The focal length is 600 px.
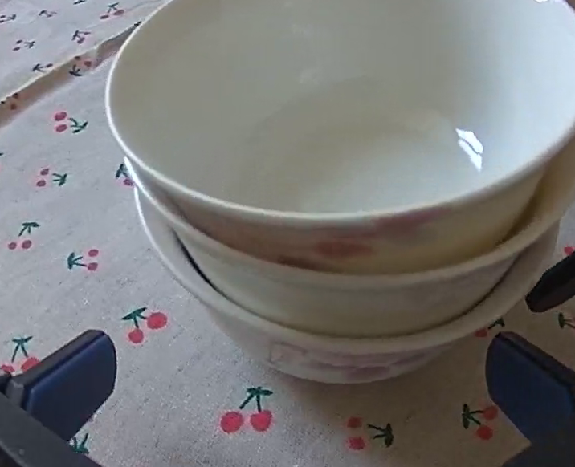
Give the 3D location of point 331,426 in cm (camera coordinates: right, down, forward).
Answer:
(1.2, 5.5, 16.4)

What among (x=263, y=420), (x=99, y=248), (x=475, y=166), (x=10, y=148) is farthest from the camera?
(x=10, y=148)

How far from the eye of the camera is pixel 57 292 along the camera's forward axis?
0.632 ft

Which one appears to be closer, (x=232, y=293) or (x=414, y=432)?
(x=232, y=293)

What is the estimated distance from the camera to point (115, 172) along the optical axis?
0.753ft

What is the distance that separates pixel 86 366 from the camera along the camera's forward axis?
0.402 feet

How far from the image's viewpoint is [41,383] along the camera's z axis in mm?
106

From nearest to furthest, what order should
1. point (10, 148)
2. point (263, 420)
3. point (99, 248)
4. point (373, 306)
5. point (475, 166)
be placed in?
point (373, 306) → point (475, 166) → point (263, 420) → point (99, 248) → point (10, 148)

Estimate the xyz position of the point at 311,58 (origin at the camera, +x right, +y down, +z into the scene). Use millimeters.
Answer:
(7, -49, 164)

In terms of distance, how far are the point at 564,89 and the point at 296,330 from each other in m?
0.076

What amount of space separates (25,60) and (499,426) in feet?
0.898

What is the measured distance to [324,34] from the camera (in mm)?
162

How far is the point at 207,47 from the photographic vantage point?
0.152 metres

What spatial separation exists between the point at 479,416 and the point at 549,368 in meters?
0.061

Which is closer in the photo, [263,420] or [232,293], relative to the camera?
[232,293]

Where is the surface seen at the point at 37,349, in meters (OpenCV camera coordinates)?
(-0.080, 0.038, 0.178)

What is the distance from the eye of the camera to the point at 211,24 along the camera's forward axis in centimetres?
15.2

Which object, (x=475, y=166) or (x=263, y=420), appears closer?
(x=475, y=166)

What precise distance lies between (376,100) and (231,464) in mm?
109

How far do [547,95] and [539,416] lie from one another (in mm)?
69

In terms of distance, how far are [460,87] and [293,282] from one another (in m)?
0.075

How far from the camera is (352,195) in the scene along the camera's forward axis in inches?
5.96

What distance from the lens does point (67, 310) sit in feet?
0.616
